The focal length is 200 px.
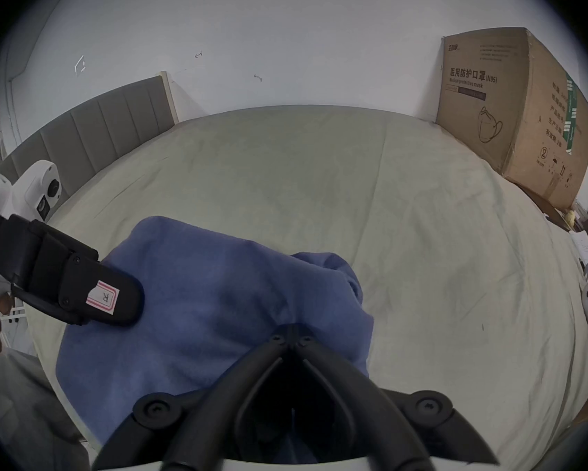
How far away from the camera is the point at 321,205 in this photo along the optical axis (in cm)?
21.9

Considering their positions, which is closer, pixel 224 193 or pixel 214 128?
pixel 224 193

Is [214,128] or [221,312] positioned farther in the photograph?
[214,128]

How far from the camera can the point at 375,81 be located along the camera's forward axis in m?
0.715

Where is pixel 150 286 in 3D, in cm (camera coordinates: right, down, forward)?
(-9.9, 3.4, 10.9)

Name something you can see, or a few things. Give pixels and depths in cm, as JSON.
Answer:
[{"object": "shirt", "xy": [210, 285], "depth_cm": 10.9}]

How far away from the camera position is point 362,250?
0.558 feet

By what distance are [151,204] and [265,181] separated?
18.6cm

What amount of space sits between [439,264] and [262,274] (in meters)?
0.161

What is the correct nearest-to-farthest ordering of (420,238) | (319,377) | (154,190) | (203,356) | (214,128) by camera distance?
1. (319,377)
2. (203,356)
3. (420,238)
4. (154,190)
5. (214,128)

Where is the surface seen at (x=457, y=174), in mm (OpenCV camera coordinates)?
(321, -124, 290)

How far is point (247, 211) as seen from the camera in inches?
8.68

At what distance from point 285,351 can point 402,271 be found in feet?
0.401

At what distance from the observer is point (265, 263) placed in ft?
0.373

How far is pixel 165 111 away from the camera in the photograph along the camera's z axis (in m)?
0.878

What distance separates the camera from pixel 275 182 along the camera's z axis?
26.2cm

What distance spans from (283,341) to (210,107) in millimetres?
1277

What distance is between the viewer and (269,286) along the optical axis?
110 millimetres
